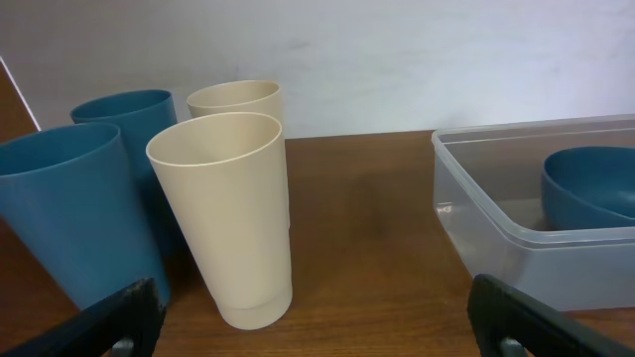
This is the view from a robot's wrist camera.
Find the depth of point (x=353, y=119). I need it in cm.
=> 62.0 cm
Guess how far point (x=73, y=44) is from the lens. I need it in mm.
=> 551 mm
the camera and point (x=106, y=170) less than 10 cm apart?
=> no
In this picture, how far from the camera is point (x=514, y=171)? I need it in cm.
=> 38.3 cm
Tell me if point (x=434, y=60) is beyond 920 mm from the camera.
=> no
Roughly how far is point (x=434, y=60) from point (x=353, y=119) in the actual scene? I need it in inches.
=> 6.8 in
